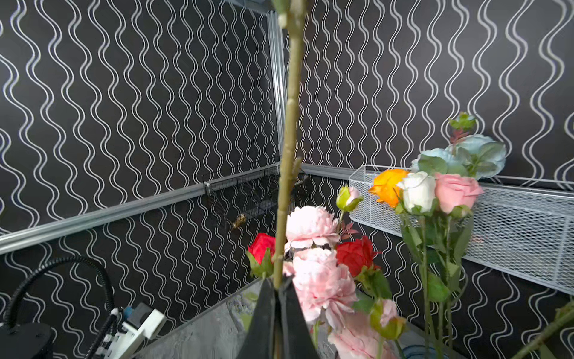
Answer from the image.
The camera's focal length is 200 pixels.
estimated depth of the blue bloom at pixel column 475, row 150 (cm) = 32.2
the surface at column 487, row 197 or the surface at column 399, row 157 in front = surface at column 487, row 197
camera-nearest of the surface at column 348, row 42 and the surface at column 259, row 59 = surface at column 348, row 42
